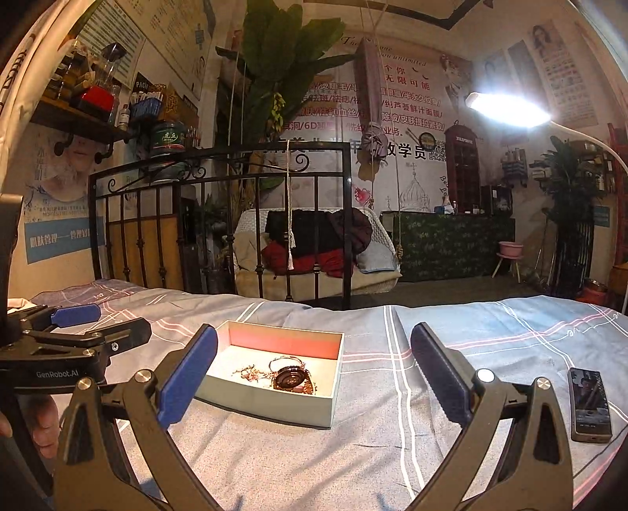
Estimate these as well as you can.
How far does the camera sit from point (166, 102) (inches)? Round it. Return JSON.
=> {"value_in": 46}
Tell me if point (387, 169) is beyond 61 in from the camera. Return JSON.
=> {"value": true}
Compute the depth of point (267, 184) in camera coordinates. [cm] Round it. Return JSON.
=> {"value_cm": 255}
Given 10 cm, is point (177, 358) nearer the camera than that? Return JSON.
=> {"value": true}
